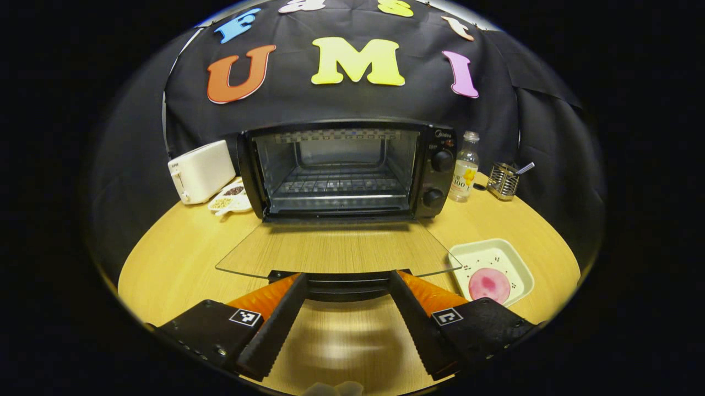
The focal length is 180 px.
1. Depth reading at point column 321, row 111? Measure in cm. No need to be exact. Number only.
49
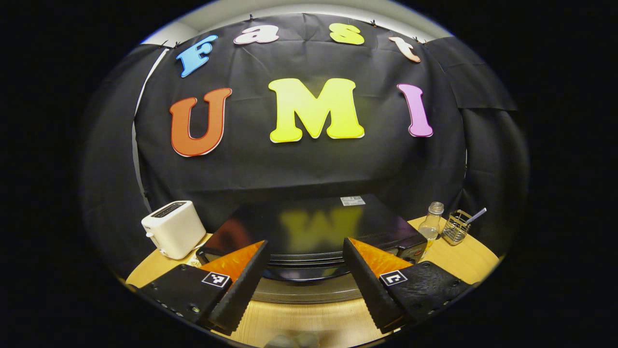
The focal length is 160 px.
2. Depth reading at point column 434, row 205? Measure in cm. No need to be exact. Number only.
23
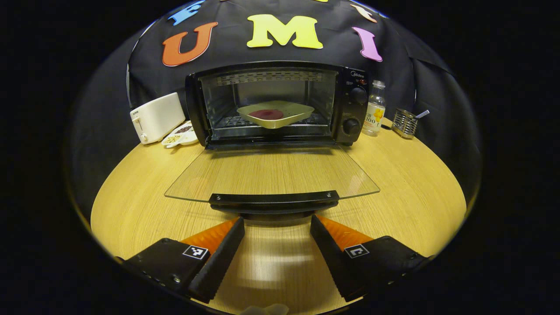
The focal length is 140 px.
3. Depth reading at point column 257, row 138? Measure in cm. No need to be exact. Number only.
26
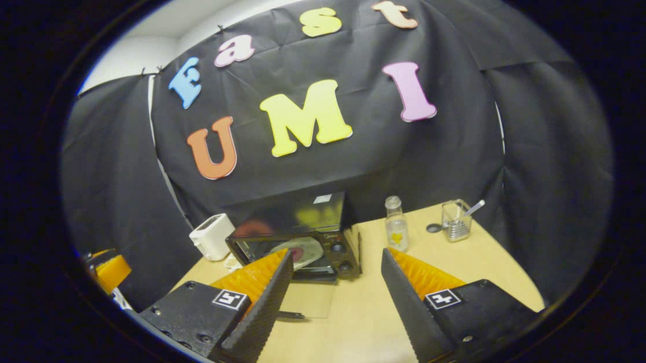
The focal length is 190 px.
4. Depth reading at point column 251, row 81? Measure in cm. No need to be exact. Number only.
69
